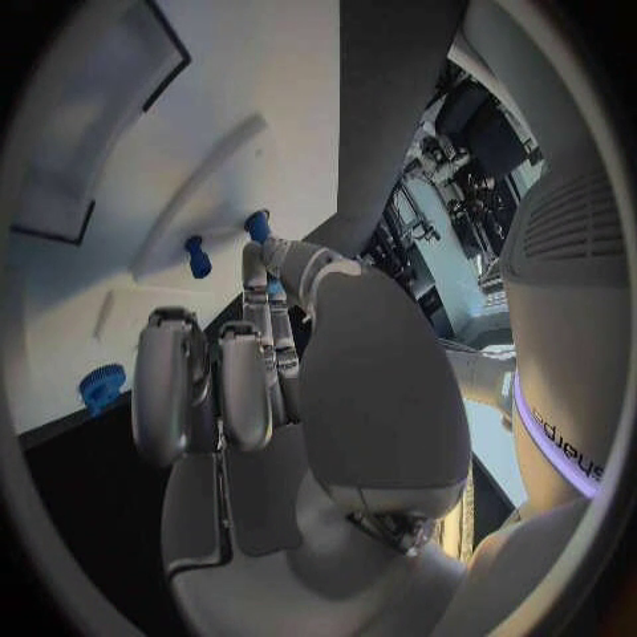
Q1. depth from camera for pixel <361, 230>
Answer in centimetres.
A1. 37.8 centimetres

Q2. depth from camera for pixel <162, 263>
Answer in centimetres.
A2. 9.1 centimetres

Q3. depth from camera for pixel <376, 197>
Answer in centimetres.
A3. 26.2 centimetres

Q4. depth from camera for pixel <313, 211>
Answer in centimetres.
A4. 18.4 centimetres

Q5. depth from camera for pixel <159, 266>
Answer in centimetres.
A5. 9.1 centimetres

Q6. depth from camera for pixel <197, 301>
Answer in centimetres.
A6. 16.7 centimetres

